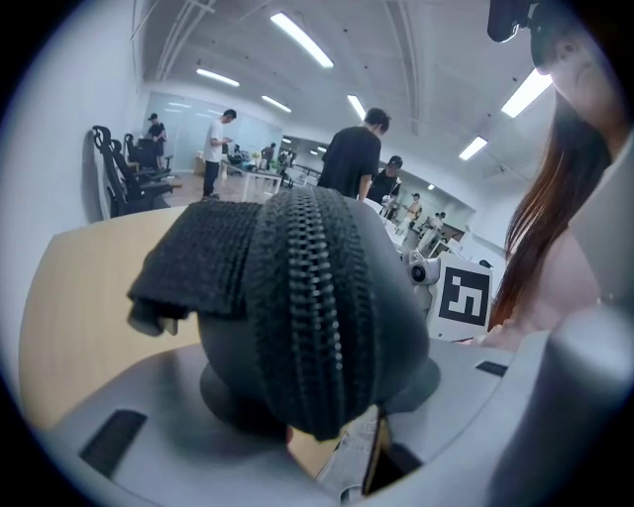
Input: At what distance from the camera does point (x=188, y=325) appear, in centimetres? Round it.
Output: Approximately 23 centimetres.
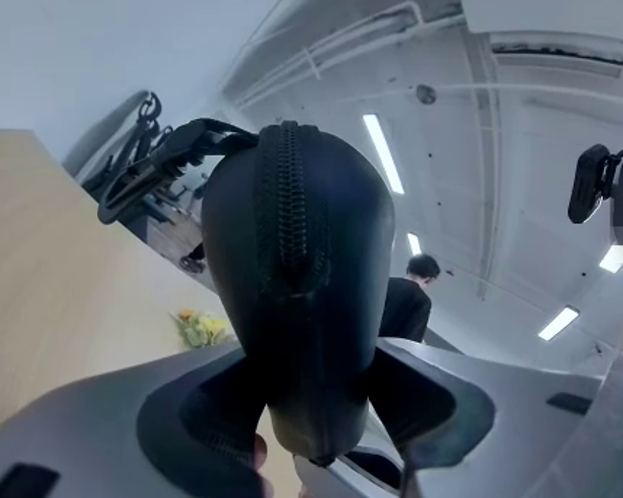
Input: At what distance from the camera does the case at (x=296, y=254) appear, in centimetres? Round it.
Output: Approximately 7 centimetres.
